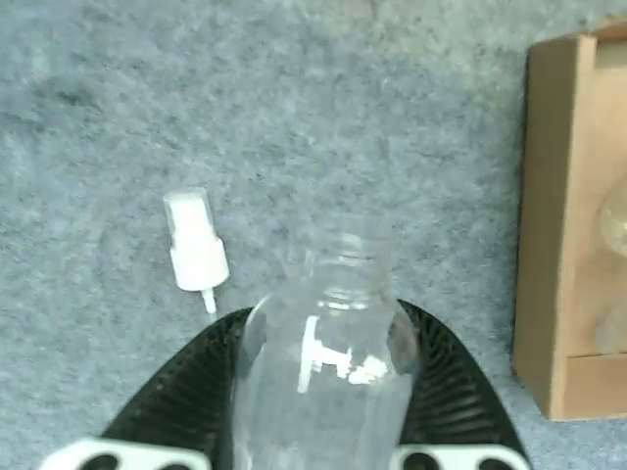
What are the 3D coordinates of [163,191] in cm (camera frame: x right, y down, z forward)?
(-7.1, -1.9, 19.5)

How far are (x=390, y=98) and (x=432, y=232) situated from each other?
0.062 metres

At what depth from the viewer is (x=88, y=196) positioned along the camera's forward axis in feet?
0.643

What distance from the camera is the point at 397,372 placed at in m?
0.097

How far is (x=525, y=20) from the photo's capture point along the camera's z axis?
17.1cm

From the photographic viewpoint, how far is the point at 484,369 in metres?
0.224

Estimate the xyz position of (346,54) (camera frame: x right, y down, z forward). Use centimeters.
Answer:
(0.9, -7.2, 17.5)

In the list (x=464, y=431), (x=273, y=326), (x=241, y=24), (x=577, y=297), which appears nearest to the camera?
(x=464, y=431)

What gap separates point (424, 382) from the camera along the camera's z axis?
9.5 cm

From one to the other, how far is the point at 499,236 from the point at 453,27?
0.090 metres

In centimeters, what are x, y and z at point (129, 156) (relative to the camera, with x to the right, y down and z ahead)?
(-8.3, -3.4, 19.0)

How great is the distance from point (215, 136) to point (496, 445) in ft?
0.507

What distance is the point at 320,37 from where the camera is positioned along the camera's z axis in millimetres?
174

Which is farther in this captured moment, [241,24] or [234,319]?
[241,24]

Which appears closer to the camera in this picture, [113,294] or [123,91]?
[123,91]

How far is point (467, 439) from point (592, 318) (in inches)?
6.55

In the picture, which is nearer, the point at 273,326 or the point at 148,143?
the point at 273,326

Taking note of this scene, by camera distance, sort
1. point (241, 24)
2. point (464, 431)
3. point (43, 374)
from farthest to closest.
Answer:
1. point (43, 374)
2. point (241, 24)
3. point (464, 431)

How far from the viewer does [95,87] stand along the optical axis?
0.592ft

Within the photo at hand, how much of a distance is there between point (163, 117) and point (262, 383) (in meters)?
0.129

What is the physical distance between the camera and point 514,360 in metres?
0.217

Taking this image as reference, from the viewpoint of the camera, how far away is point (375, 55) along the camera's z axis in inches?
6.91

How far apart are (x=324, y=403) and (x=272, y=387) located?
1.2 centimetres
